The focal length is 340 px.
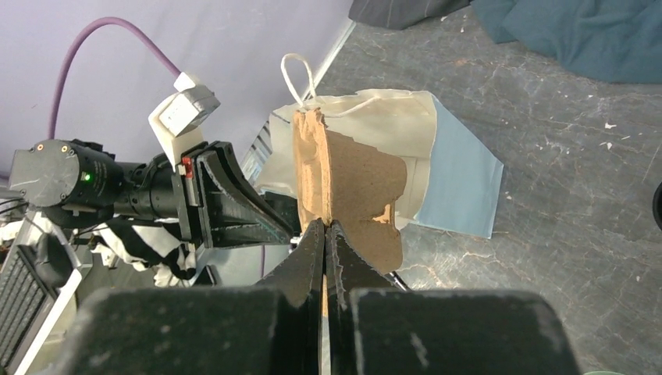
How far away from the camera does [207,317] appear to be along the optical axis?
0.032 metres

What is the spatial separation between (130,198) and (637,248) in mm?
556

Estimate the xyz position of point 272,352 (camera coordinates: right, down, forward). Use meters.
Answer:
(-0.006, 0.016, 0.032)

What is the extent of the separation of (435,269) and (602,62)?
354 mm

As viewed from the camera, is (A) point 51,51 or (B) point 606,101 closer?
(B) point 606,101

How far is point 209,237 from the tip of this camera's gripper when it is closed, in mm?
223

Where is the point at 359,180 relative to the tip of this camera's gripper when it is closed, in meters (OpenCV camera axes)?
(0.016, -0.021, 0.016)

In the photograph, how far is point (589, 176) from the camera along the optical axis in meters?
0.422

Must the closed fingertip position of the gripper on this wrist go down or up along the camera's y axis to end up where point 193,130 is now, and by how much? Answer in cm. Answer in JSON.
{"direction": "up", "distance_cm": 7.3}

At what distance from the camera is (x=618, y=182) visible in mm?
403

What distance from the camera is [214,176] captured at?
316 millimetres

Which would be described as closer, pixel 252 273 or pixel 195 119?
pixel 195 119

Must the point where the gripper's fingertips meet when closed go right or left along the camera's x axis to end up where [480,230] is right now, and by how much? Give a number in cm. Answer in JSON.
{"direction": "right", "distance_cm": 20.0}

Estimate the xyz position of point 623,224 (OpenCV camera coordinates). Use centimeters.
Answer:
(34.7, 4.2, 39.4)

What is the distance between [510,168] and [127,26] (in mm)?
507

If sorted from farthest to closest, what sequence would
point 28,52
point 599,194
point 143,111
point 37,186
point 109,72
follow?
point 143,111 → point 109,72 → point 28,52 → point 599,194 → point 37,186

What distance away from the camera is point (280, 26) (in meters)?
0.721

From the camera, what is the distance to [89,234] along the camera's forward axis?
2.465 feet

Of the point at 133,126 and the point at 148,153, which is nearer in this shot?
the point at 133,126

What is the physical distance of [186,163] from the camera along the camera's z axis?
31.0 cm

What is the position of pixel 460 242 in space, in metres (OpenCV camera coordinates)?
(0.199, 0.082, 0.512)

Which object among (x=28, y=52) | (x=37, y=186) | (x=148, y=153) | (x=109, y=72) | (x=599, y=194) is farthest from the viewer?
(x=148, y=153)

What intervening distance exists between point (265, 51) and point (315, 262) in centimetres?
73.4

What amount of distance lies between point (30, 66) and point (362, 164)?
65.1cm

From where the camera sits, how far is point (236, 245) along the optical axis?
1.141 ft

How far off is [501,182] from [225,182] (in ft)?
1.262

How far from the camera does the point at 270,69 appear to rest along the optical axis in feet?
2.537
